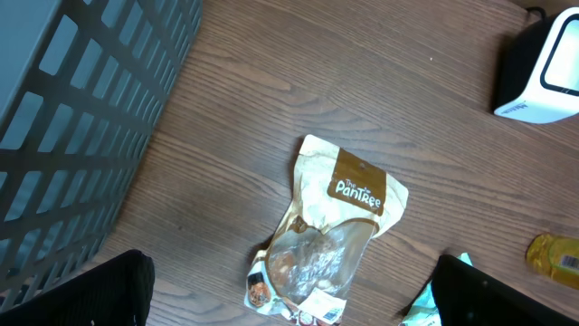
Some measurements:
1. What left/right and up/down correction puts the grey lattice basket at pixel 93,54 dead ahead of the jaws? Roughly is fine. Reply in plain English.
0.11 meters to the left and 0.06 meters up, then it's aligned.
2. Is the snack bag at pixel 348,203 left or right of the gripper, and by how much? Roughly is fine. Tell me briefly.
Something like 0.07 meters to the right.
3. You're trying to reach the white barcode scanner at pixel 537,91. Move left or right? Tell me briefly.
Looks like right.
4. How much further along its pointing direction must the tool tip go to reach the level of the snack bag at pixel 348,203? Roughly is fine. Tell me briefly.
Around 0.21 meters forward.
